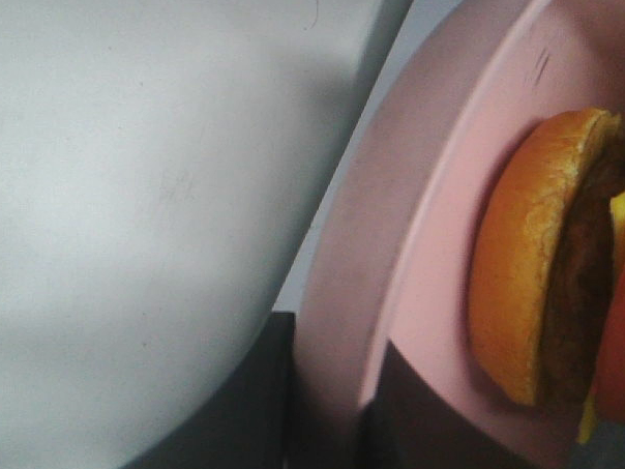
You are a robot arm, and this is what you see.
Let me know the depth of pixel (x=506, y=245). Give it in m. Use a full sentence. Measured from the camera, pixel (x=506, y=245) is 0.144 meters away.
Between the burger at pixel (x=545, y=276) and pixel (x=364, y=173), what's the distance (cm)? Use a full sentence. From the burger at pixel (x=545, y=276) to pixel (x=364, y=173) it is 7.6 centimeters.
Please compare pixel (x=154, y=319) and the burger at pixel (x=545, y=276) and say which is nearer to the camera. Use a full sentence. Between the burger at pixel (x=545, y=276) and pixel (x=154, y=319), the nearer to the camera turns out to be the burger at pixel (x=545, y=276).
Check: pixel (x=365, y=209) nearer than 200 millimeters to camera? yes
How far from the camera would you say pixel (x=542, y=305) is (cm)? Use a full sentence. In camera coordinates, pixel (x=542, y=305) has a depth of 13.9 centimeters.
